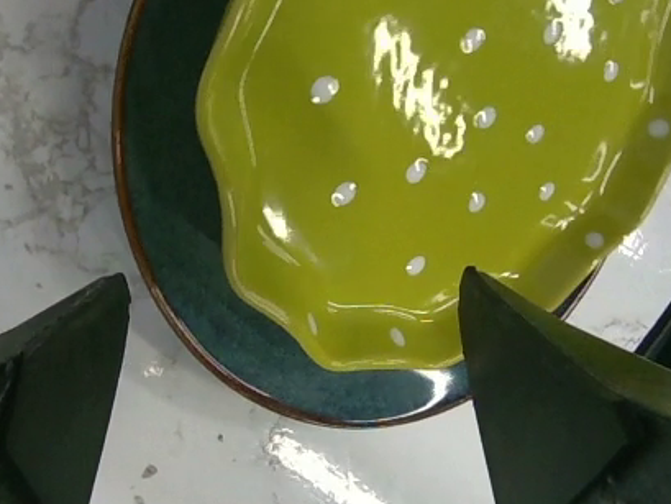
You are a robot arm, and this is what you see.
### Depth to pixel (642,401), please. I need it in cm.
7.9 cm.

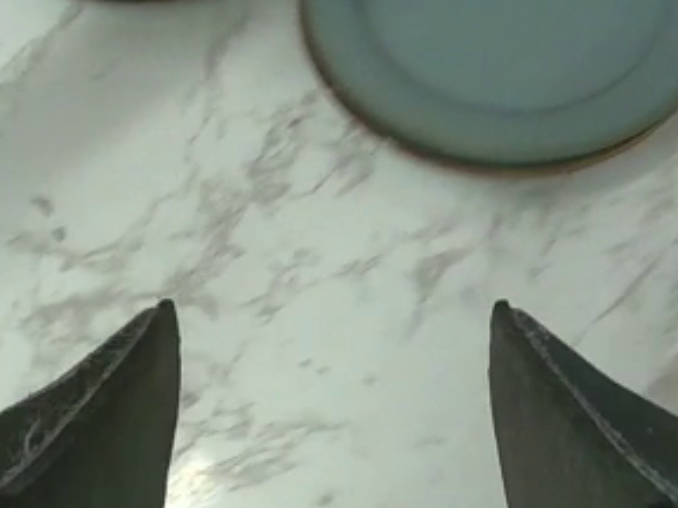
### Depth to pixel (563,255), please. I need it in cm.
45.1 cm.

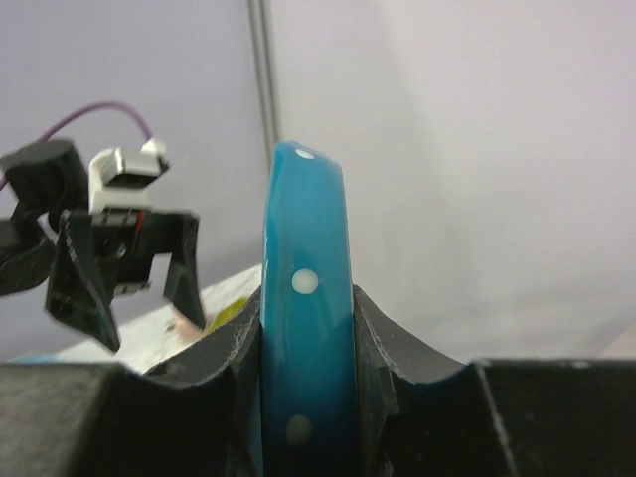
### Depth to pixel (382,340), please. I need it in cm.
9.0 cm.

